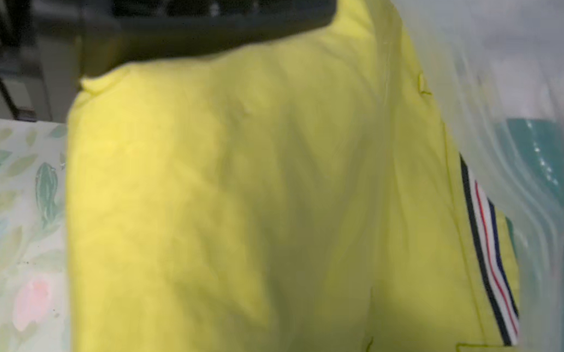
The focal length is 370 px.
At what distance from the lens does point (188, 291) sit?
6.2 cm

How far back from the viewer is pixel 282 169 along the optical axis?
90 mm

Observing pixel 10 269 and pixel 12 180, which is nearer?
pixel 10 269

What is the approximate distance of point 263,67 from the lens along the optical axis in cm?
9.9

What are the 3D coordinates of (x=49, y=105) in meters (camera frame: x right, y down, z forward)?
(-0.061, -0.018, 0.090)

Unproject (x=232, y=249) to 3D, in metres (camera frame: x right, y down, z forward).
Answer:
(-0.010, 0.013, 0.069)

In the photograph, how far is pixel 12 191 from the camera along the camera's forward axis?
0.315 meters

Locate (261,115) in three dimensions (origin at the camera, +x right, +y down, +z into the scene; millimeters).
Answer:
(-6, -13, 90)

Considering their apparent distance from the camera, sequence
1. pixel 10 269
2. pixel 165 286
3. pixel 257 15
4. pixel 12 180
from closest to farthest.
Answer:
1. pixel 165 286
2. pixel 257 15
3. pixel 10 269
4. pixel 12 180

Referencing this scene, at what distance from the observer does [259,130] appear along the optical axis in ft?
0.286

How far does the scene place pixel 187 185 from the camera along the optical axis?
6.9cm

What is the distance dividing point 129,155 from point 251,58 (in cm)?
4.3

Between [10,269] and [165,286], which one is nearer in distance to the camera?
[165,286]

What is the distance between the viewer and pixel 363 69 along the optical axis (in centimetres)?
13.2

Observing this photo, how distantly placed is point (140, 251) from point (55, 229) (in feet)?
0.989

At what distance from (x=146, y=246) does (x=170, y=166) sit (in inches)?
0.62

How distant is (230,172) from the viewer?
0.247 feet

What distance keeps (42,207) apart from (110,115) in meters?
0.306

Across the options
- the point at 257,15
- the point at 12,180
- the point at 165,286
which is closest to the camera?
the point at 165,286

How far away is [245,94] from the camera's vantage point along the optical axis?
90 millimetres

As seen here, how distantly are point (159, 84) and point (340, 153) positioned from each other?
0.057 m

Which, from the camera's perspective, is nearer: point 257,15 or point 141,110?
point 141,110
